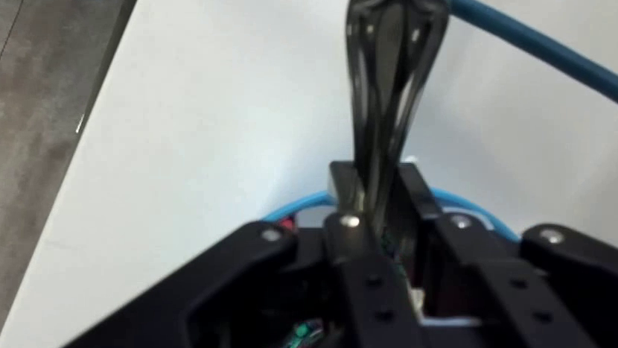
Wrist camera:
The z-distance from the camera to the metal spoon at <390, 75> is 0.145 m.
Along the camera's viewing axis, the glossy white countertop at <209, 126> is 0.247 m out.
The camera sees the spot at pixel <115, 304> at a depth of 0.251 m.
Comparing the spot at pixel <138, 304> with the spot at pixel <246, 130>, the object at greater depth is the spot at pixel <246, 130>.
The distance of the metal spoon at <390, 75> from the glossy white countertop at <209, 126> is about 0.121 m.
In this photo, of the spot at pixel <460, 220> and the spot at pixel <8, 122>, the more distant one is the spot at pixel <8, 122>.
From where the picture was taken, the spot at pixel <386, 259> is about 0.107 m away.
